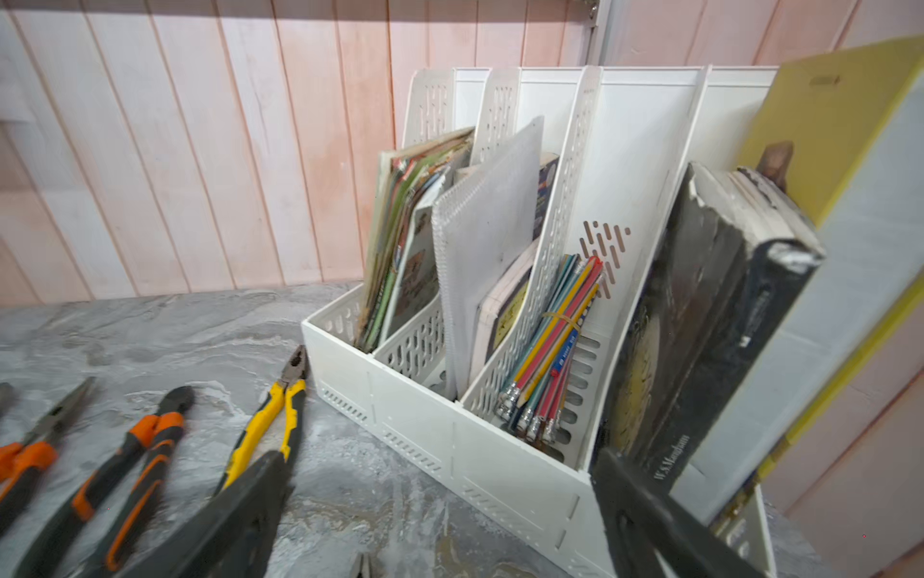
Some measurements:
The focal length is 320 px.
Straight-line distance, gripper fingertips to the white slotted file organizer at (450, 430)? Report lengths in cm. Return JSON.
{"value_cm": 14.2}
